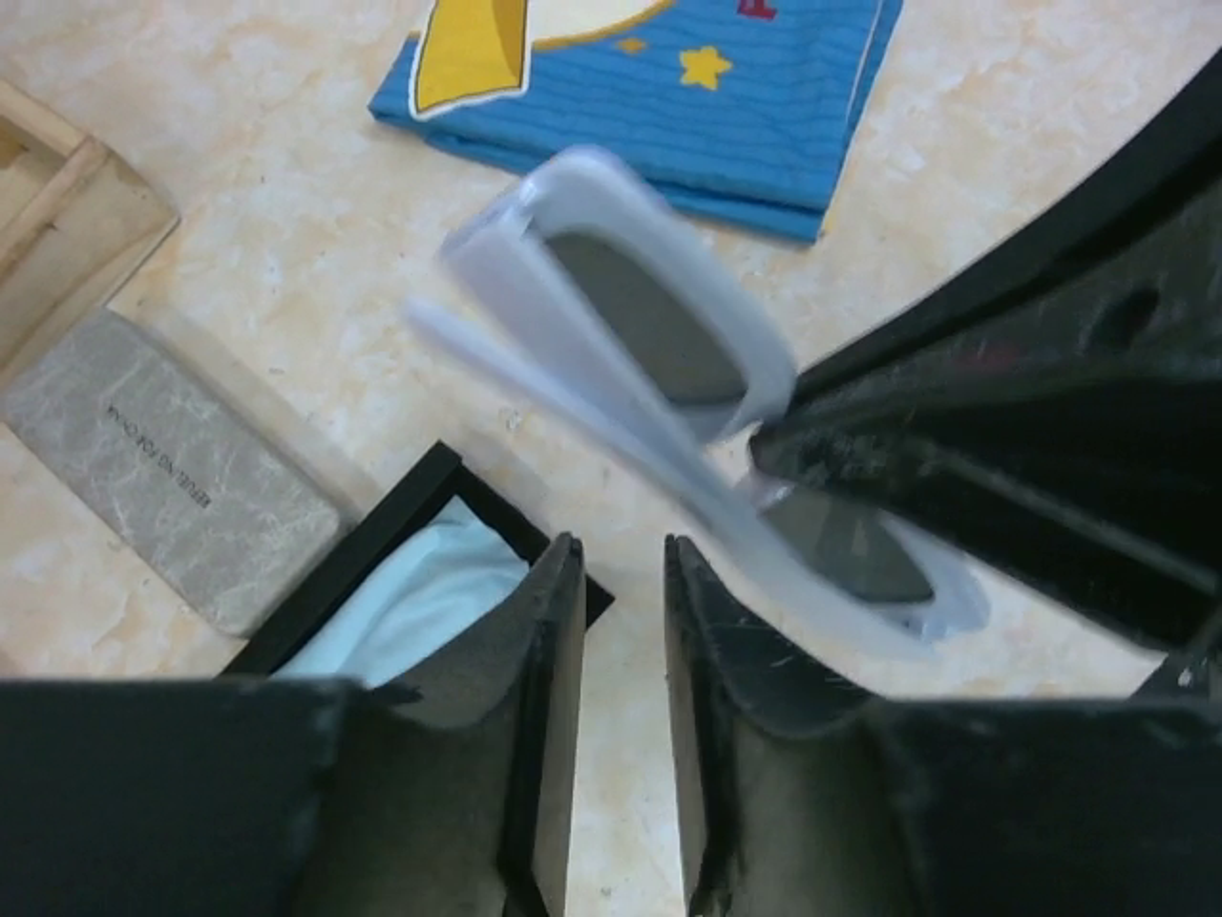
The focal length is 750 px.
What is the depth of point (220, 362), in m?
0.360
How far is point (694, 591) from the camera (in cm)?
11.1
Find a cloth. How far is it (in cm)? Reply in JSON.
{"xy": [732, 100], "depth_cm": 37.2}
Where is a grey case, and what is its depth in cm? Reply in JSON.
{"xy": [205, 501], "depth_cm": 30.5}
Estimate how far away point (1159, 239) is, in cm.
8.2
